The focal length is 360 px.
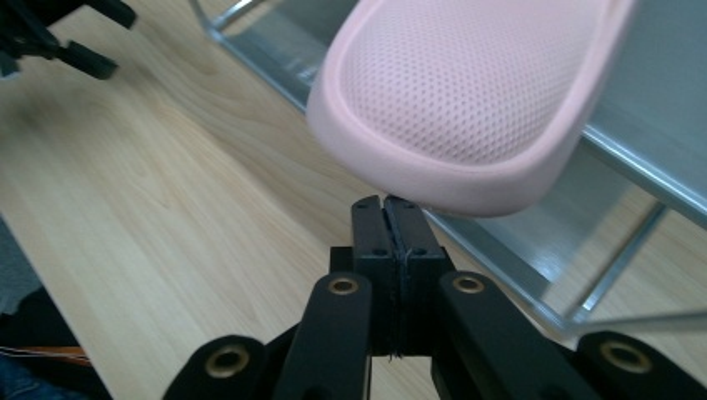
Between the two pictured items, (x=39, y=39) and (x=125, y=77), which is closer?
(x=39, y=39)

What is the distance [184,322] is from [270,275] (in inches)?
3.23

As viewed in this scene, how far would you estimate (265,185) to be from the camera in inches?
13.82

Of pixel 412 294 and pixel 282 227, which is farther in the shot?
pixel 282 227

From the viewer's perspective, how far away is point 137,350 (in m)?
0.302

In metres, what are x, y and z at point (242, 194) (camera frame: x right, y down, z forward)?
(-0.106, -0.005, 0.350)

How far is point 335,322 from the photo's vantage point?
59 mm

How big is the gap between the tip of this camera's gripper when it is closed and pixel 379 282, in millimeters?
37

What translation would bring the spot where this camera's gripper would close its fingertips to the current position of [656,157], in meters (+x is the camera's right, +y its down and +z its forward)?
(0.103, -0.022, 0.021)

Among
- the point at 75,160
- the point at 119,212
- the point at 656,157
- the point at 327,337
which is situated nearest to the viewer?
the point at 327,337

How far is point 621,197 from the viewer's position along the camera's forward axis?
320 millimetres

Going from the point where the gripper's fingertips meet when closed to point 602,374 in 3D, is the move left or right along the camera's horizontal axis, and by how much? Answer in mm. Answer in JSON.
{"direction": "right", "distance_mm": 27}

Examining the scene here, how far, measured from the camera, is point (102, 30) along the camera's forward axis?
449 mm

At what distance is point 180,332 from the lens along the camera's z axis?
0.305m

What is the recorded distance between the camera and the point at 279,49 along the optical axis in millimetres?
414

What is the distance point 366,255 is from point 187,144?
1.159 ft

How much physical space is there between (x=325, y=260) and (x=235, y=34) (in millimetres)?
297

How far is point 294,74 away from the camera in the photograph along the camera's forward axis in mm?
399

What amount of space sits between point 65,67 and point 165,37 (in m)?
0.123

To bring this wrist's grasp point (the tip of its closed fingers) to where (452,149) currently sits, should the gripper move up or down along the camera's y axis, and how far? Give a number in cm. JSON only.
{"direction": "up", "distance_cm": 2.2}

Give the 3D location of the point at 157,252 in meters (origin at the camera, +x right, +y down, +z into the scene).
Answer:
(-0.180, 0.049, 0.333)

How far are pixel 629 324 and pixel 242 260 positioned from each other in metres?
0.322

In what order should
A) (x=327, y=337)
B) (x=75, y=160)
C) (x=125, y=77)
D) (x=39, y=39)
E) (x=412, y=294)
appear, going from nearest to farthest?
1. (x=327, y=337)
2. (x=412, y=294)
3. (x=39, y=39)
4. (x=75, y=160)
5. (x=125, y=77)

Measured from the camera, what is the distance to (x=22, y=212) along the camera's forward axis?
36.0 centimetres

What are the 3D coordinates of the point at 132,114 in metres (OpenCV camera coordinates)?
(-0.242, -0.094, 0.396)

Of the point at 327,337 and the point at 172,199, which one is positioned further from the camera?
the point at 172,199

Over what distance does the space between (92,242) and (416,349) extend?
0.371 metres
